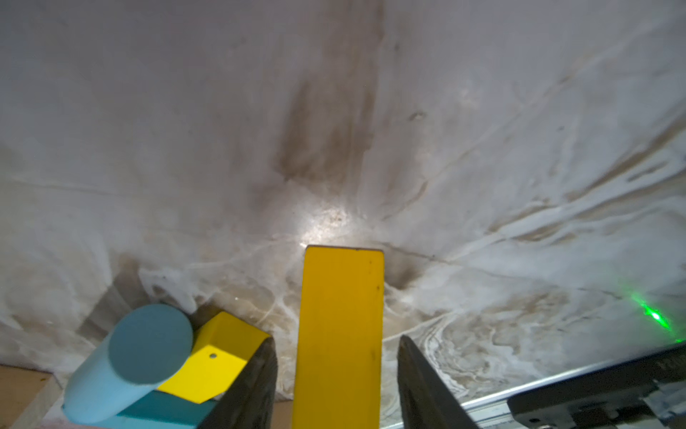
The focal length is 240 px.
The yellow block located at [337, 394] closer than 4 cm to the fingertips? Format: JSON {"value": true}
